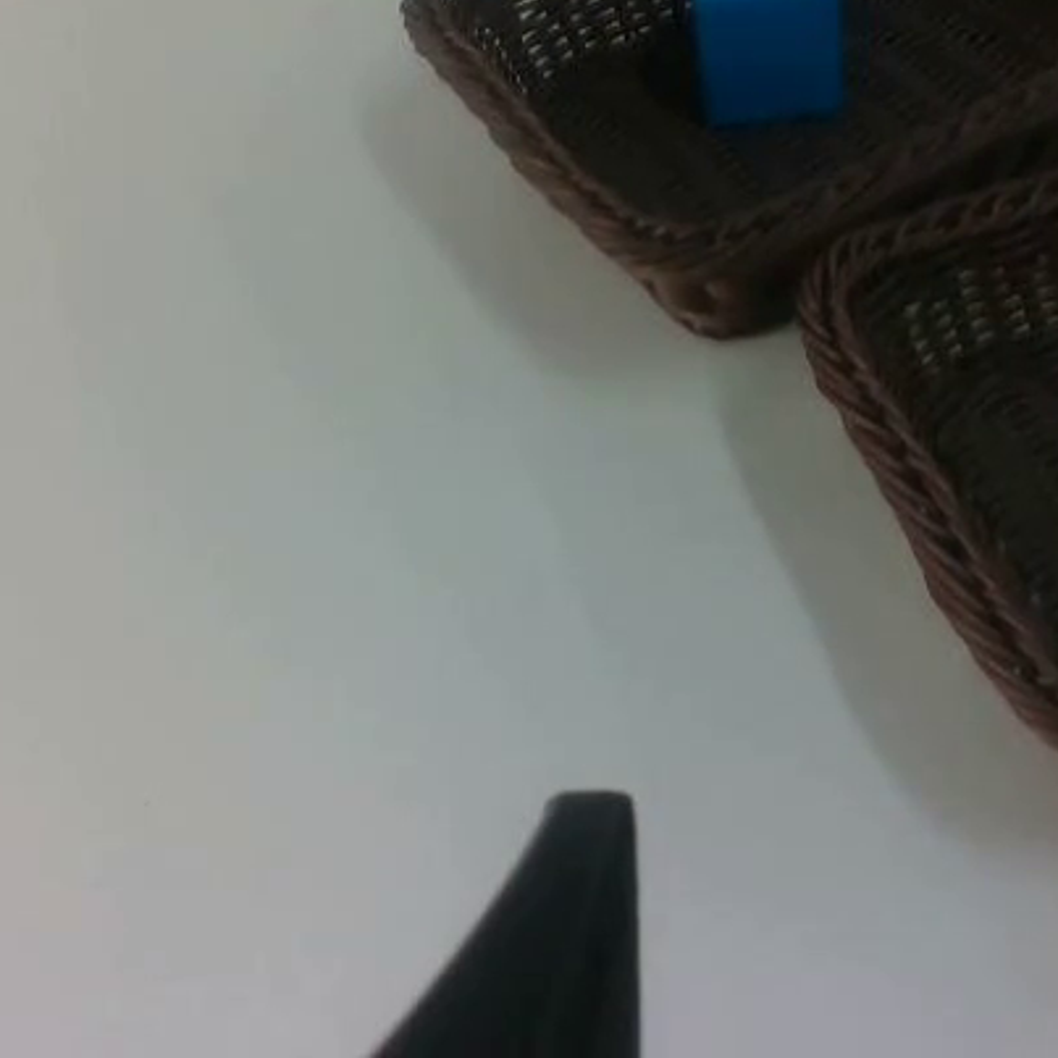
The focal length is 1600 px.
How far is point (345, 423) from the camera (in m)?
0.53
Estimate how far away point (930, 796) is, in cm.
42.9
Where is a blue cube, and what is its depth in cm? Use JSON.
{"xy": [767, 19], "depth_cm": 54.8}
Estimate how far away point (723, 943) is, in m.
0.41
